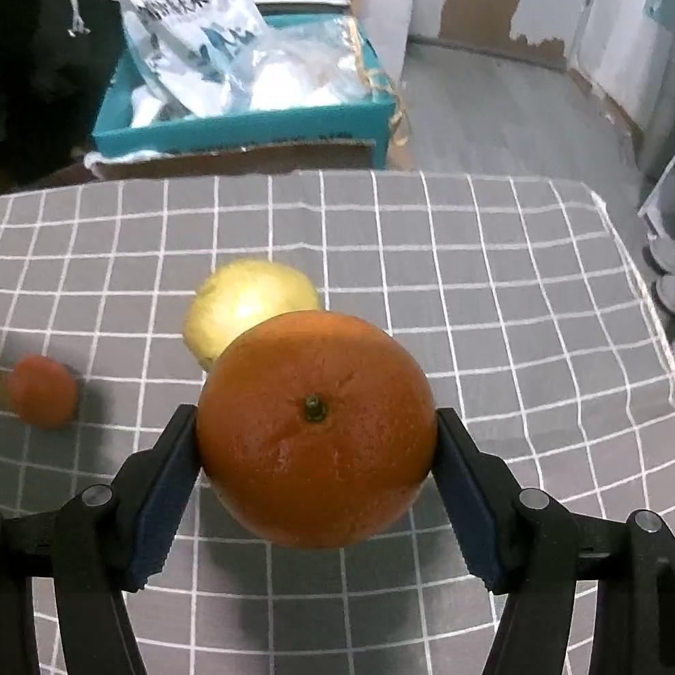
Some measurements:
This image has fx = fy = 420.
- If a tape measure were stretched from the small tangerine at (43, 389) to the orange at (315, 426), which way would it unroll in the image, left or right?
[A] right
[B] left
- A
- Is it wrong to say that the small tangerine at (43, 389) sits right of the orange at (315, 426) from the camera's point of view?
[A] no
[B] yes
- B
